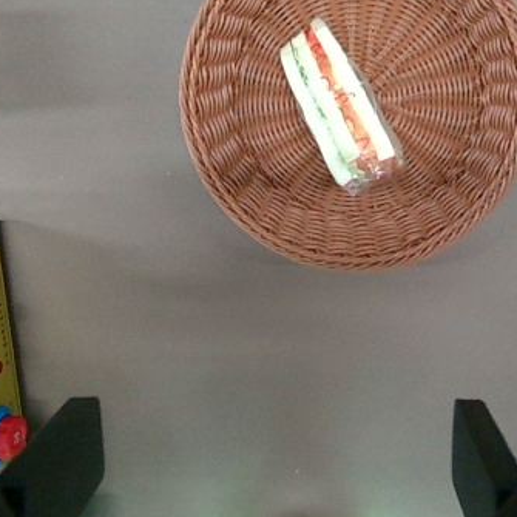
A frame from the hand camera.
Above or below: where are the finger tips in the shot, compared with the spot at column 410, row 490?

above

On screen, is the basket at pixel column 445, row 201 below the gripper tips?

no

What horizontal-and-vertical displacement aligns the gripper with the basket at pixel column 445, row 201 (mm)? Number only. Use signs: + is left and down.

[-120, -3]

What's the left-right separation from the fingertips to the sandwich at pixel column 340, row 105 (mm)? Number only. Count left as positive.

-24

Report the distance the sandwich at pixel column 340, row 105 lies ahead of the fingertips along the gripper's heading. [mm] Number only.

306

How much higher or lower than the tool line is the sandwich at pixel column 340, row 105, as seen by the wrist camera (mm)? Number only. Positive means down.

-86

